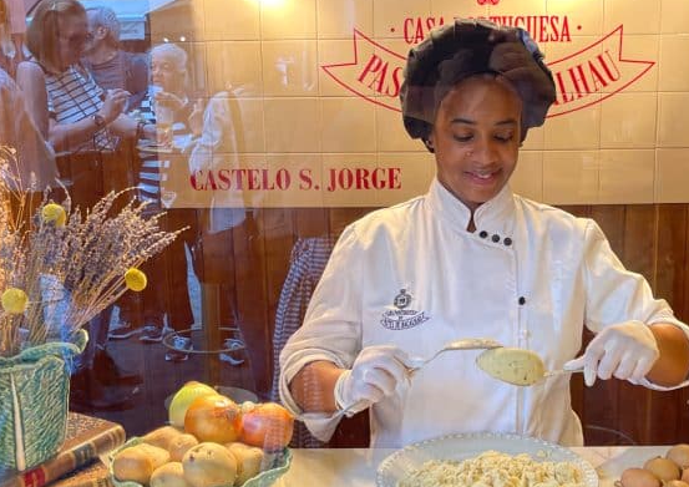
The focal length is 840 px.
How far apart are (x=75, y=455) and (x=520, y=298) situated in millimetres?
752

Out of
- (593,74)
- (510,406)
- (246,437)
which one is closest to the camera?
(246,437)

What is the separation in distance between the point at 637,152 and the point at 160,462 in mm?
1393

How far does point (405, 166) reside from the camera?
207 centimetres

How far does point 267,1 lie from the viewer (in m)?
2.02

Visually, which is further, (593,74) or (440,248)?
(593,74)

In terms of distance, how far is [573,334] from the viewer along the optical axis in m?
1.49

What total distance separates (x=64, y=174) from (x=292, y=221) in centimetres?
57

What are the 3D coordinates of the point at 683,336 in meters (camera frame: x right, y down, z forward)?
(0.54, 0.15, 1.29)

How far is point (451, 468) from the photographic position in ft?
3.65

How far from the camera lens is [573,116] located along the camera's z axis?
199cm

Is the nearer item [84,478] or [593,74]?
[84,478]

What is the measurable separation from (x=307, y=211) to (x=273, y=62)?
0.36m

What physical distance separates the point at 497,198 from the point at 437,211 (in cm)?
11

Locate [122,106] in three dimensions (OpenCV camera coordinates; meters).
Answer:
(-0.50, -0.31, 2.00)

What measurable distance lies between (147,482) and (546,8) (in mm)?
1428

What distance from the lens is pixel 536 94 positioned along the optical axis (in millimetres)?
1479

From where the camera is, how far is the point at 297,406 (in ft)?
4.51

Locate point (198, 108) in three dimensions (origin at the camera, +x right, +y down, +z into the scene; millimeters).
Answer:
(-343, -321, 2067)

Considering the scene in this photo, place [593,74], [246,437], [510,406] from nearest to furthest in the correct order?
[246,437] → [510,406] → [593,74]

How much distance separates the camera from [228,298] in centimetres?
211

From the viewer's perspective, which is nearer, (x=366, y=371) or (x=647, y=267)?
(x=366, y=371)

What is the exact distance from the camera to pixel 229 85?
205 cm
